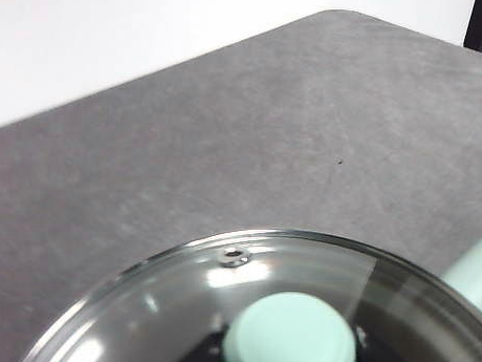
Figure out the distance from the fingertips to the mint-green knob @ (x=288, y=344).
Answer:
2.1 cm.
